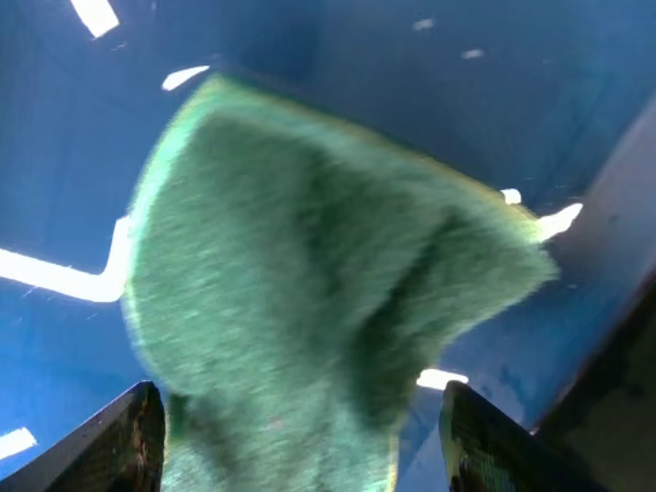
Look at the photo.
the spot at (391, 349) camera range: 0.077 m
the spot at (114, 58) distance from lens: 0.078 m
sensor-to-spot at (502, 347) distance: 0.127 m
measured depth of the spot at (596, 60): 0.095 m
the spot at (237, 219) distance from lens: 0.063 m
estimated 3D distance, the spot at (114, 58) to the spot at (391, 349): 0.072 m
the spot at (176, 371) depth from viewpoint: 0.074 m
